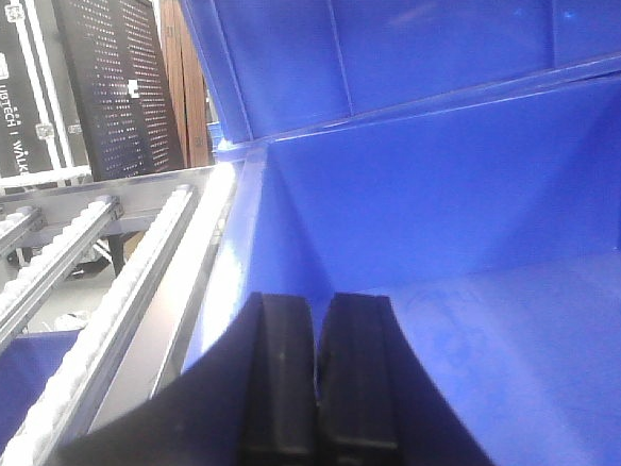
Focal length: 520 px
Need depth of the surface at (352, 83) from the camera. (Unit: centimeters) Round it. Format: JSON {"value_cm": 48}
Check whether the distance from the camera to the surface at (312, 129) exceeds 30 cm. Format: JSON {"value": true}
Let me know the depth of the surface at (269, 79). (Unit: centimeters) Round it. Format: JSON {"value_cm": 48}
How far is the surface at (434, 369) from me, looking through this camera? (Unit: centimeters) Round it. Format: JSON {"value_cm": 41}
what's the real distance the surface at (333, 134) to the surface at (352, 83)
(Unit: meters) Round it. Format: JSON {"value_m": 0.05}
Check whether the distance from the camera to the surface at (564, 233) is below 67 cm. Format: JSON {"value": true}
